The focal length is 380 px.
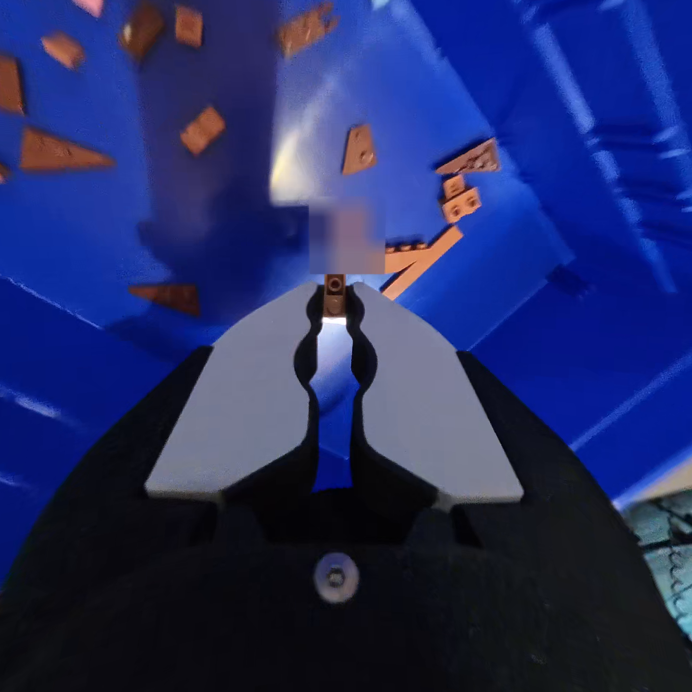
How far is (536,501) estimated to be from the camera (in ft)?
0.221

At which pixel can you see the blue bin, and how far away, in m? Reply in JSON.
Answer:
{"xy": [571, 103], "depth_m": 0.115}

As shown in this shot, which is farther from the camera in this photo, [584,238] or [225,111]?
[584,238]

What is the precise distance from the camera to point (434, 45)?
13.8 centimetres

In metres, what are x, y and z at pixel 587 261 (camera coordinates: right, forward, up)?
(0.128, 0.202, 0.046)

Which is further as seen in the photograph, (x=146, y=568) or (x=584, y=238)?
(x=584, y=238)

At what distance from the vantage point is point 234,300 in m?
0.179

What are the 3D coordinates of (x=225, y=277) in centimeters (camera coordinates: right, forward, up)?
(-5.6, 17.1, 3.3)

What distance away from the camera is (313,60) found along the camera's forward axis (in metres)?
0.132

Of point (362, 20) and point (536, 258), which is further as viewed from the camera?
point (536, 258)

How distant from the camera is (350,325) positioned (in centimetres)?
12.0

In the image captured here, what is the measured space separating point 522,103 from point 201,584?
6.51 inches

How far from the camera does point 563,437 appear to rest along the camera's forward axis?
6.95 inches

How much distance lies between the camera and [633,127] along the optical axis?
109 mm

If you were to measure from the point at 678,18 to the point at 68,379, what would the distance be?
0.209 meters

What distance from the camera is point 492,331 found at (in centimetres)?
22.5

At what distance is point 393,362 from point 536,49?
0.104 m

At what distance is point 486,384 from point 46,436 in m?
0.140
